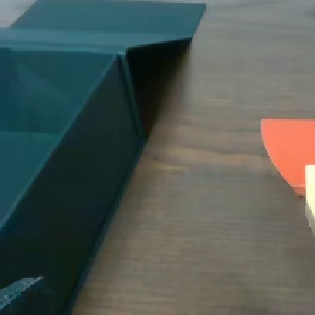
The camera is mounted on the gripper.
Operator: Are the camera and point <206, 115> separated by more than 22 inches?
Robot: no
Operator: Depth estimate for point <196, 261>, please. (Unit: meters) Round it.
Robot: 0.28 meters
